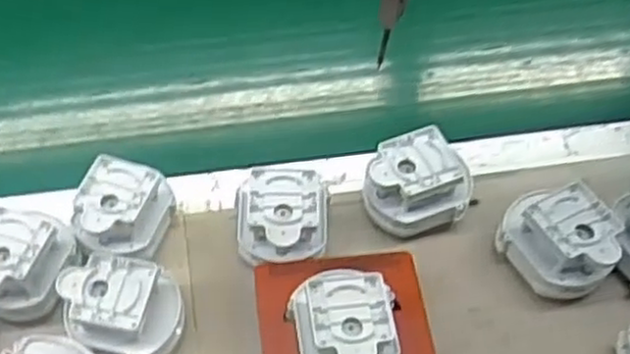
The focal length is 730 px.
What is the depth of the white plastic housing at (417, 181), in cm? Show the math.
Endpoints: (363, 203), (468, 167)
Real size ≈ 7.4 cm
Apparent size = √((468 − 363)² + (203 − 167)²) = 111 px
Depth = focal length × real size / apparent size = 730 × 7.4 / 111 = 48.7 cm
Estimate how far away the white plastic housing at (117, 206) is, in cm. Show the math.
Endpoints: (123, 158), (123, 255)
Real size ≈ 6.3 cm
Apparent size = 255 − 158 = 97 px
Depth = focal length × real size / apparent size = 730 × 6.3 / 97 = 47.4 cm
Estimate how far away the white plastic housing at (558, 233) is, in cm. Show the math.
Endpoints: (519, 198), (602, 281)
Real size ≈ 7.5 cm
Apparent size = √((602 − 519)² + (281 − 198)²) = 117 px
Depth = focal length × real size / apparent size = 730 × 7.5 / 117 = 46.8 cm
